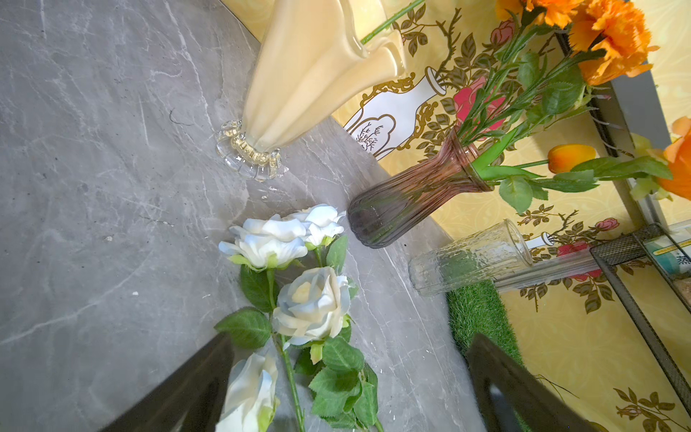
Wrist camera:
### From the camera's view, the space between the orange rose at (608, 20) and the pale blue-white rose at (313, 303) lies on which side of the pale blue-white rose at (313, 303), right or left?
right

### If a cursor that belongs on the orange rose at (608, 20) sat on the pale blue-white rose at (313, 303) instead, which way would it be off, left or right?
left

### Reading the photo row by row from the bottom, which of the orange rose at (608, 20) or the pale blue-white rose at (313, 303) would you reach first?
the pale blue-white rose

